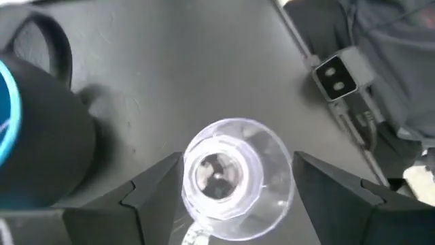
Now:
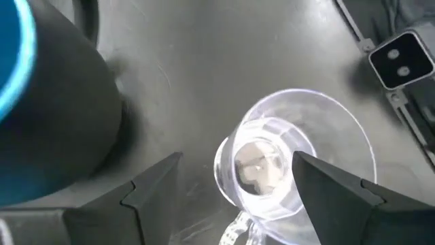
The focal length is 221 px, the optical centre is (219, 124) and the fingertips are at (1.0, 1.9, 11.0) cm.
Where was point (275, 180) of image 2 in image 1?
[233, 185]
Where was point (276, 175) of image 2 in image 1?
[233, 181]
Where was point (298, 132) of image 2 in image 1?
[246, 146]
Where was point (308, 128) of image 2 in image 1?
[256, 141]
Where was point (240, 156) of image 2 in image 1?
[201, 166]
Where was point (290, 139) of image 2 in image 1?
[243, 150]
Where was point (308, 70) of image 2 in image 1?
[264, 85]
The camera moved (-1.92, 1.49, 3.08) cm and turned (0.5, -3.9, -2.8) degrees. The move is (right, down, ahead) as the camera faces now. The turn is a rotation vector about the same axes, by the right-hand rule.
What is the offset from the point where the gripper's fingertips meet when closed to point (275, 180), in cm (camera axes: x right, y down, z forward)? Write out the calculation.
Same point in image 1: (233, 185)
Lens distortion: small
With the camera's turn undone = (233, 185) rotated by (-0.5, 3.9, 2.8) degrees = (245, 188)
Disparity in x = 245 - 275 = -30 px
Pixels from centre = 245 - 219 = 26 px
Depth = (focal length * move right - pixels from centre * move ahead) / disparity = (221 * (-1.92) - 26 * 3.08) / (-30) = (-424.32 - 80.08) / (-30) = -504.4 / (-30) = 16.8 cm
Right of the camera = (x - centre x) * depth / focal length = (275 - 219) * 16.8 / 221 = 4.3 cm
Down from the camera = (y - centre y) * depth / focal length = (180 - 124) * 16.8 / 221 = 4.3 cm
Offset = (right, down, depth) - fingertips = (4.3, 4.3, 16.8) - (1.0, 1.9, 11.0) = (3.3, 2.4, 5.8) cm
Would closing now pinch that exact spot? no
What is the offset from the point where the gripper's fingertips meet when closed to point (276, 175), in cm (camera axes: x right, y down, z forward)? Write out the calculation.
Same point in image 1: (233, 181)
Lens distortion: small
With the camera's turn undone = (233, 181) rotated by (-0.5, 3.9, 2.8) degrees = (245, 184)
Disparity in x = 245 - 276 = -31 px
Pixels from centre = 245 - 219 = 26 px
Depth = (focal length * move right - pixels from centre * move ahead) / disparity = (221 * (-1.92) - 26 * 3.08) / (-31) = (-424.32 - 80.08) / (-31) = -504.4 / (-31) = 16.3 cm
Right of the camera = (x - centre x) * depth / focal length = (276 - 219) * 16.3 / 221 = 4.2 cm
Down from the camera = (y - centre y) * depth / focal length = (175 - 124) * 16.3 / 221 = 3.8 cm
Offset = (right, down, depth) - fingertips = (4.2, 3.8, 16.3) - (1.0, 1.9, 11.0) = (3.2, 1.9, 5.3) cm
Would closing now pinch that exact spot? no
